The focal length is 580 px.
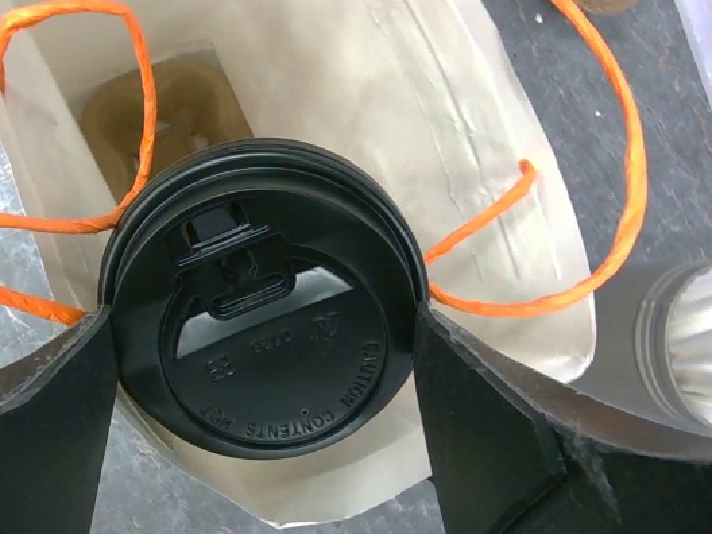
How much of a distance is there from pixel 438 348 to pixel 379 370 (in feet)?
0.09

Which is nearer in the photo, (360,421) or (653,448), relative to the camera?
(653,448)

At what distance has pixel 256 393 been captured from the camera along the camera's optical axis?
0.482 ft

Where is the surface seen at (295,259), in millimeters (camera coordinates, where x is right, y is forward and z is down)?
(-15, 140, -2)

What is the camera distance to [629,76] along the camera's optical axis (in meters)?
0.56

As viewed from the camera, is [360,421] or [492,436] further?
[360,421]

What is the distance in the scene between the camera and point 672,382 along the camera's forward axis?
1.192ft

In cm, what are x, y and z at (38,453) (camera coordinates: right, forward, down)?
(-5.0, 8.7, 3.0)

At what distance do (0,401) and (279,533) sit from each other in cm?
39.1

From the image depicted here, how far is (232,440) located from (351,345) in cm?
4.0

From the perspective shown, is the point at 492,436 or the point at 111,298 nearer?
the point at 492,436

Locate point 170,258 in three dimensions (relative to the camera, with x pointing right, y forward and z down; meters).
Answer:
(-0.043, 0.132, -0.002)

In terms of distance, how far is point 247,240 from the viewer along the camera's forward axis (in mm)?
134

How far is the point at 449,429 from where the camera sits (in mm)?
121

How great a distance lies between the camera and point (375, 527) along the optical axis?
1.498 ft

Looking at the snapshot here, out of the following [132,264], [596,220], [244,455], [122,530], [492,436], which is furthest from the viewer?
[596,220]

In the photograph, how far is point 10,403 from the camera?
0.260ft

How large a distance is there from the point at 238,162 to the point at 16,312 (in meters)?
0.31

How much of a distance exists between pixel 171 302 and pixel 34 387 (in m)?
0.05

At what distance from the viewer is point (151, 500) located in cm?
39.5

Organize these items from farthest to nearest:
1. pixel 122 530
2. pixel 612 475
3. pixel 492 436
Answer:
pixel 122 530 → pixel 492 436 → pixel 612 475

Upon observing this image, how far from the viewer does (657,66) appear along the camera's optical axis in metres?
0.57
